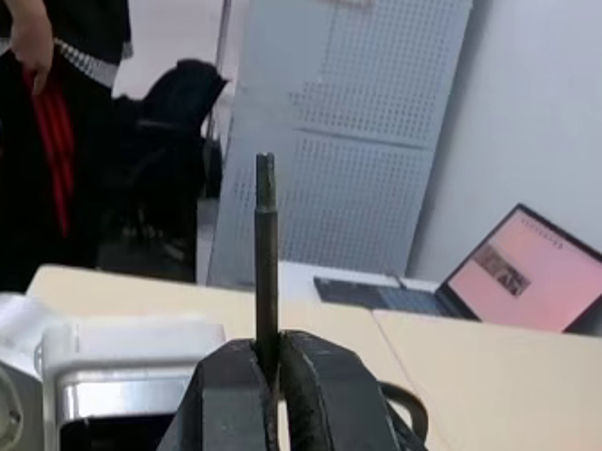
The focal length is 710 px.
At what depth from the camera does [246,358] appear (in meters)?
0.086

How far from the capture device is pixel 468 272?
1.425m

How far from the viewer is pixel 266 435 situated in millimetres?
70

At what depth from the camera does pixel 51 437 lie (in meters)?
0.187

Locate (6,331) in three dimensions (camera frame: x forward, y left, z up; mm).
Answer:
(273, 119, -43)

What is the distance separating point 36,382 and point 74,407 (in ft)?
0.311

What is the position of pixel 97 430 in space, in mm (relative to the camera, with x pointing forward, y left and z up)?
(176, 53, -53)

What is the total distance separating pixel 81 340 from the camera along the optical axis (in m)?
0.193

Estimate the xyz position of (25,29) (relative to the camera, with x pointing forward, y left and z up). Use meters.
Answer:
(1.157, 0.455, 0.328)

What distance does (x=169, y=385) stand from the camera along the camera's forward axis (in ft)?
0.609

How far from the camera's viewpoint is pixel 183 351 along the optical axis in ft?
0.639

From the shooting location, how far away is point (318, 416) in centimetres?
7.5

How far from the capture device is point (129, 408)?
0.178 m
